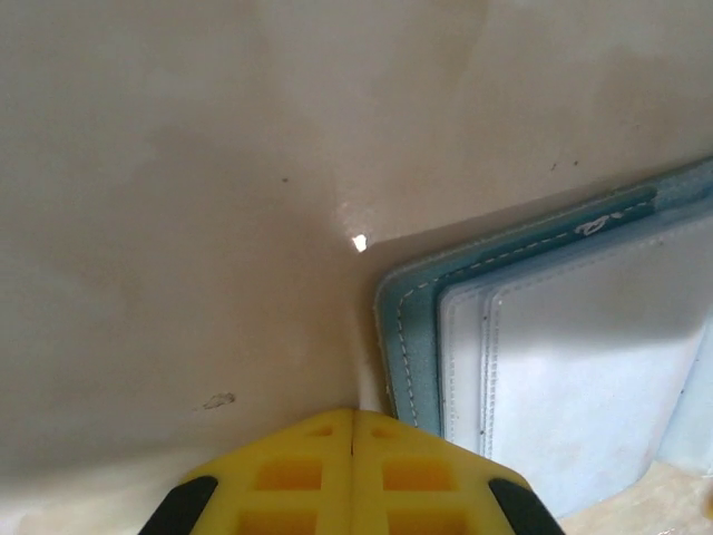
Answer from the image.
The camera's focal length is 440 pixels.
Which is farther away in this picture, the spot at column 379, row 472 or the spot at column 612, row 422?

The spot at column 612, row 422

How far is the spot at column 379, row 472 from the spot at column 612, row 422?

About 0.073m

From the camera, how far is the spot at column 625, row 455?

About 0.119m

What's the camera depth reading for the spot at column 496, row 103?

About 0.067m

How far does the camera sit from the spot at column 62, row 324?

About 0.063m

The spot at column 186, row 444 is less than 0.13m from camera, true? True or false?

True

